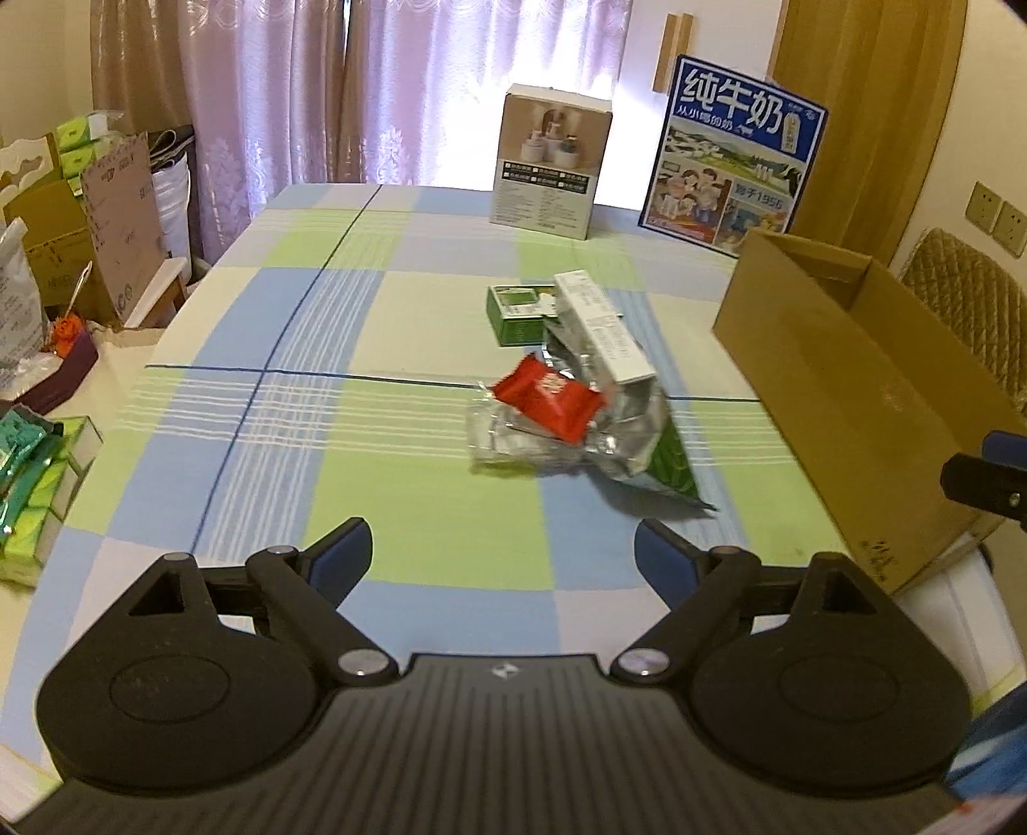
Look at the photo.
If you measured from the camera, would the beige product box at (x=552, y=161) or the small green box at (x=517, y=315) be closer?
The small green box is closest.
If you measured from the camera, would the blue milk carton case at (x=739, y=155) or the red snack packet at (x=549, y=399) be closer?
The red snack packet is closest.
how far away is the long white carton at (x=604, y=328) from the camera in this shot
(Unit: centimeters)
Roughly 30.9 cm from the viewpoint.
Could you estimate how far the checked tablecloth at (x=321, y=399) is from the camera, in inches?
The camera is 13.4 in from the checked tablecloth at (x=321, y=399).
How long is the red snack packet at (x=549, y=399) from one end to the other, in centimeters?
close to 6.2 cm
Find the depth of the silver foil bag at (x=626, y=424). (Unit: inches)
Roughly 11.9 in.
